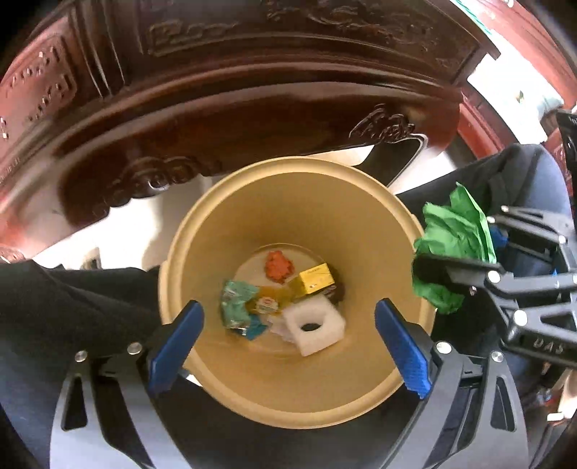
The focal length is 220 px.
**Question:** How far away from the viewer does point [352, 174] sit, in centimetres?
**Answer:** 25.4

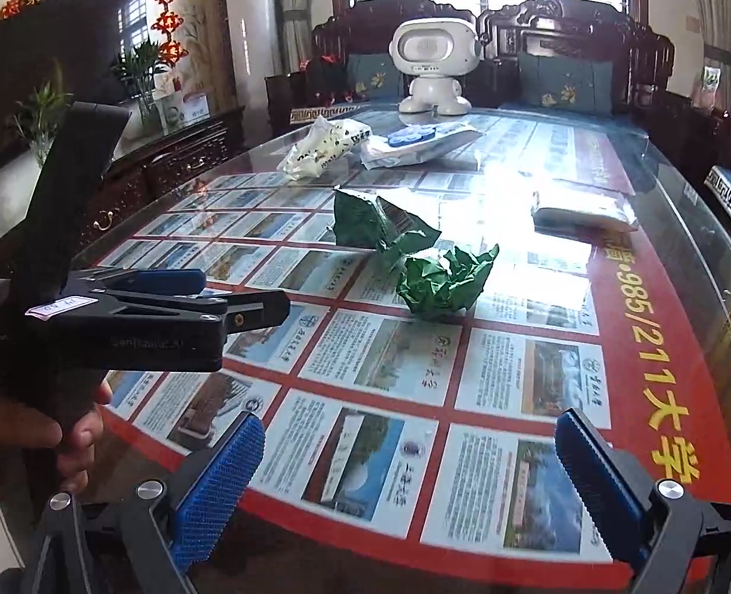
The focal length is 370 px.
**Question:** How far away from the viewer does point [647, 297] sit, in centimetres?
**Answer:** 25.0

